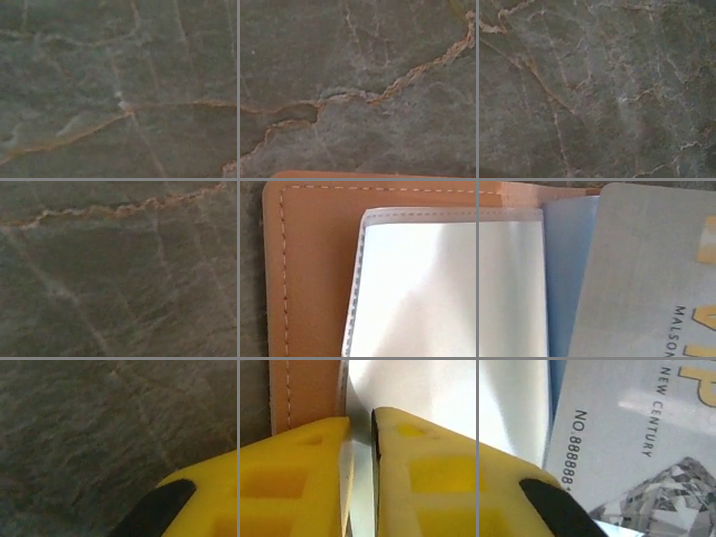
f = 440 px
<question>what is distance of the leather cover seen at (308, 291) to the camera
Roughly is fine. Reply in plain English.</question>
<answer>Relative to the camera, the leather cover seen at (308, 291) sits at a depth of 9 cm.</answer>
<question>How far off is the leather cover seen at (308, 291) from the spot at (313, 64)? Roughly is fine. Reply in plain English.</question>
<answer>The leather cover seen at (308, 291) lies at a distance from the spot at (313, 64) of about 5 cm.</answer>
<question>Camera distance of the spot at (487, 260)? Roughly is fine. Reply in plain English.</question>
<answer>The distance from the camera to the spot at (487, 260) is 11 cm.</answer>
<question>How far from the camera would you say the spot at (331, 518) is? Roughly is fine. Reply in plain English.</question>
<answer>Relative to the camera, the spot at (331, 518) sits at a depth of 6 cm.</answer>
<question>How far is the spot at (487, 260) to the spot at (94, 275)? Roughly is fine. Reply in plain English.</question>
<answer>In the real scene, the spot at (487, 260) and the spot at (94, 275) are separated by 8 cm, point to point.</answer>
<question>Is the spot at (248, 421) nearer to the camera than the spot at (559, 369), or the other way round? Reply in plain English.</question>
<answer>In the comparison between the spot at (559, 369) and the spot at (248, 421), the closer to the camera is the spot at (248, 421).</answer>
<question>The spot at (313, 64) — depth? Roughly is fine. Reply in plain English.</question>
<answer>The picture puts the spot at (313, 64) at a depth of 9 cm.</answer>
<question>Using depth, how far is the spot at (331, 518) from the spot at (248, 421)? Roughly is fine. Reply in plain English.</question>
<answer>The Euclidean distance from the spot at (331, 518) to the spot at (248, 421) measures 3 cm.</answer>
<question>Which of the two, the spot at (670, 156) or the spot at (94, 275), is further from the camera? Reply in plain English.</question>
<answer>Of the spot at (670, 156) and the spot at (94, 275), the camera is farther from the spot at (670, 156).</answer>
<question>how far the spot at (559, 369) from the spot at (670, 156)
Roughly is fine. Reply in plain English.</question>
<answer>The estimated distance from the spot at (670, 156) to the spot at (559, 369) is 10 cm.</answer>
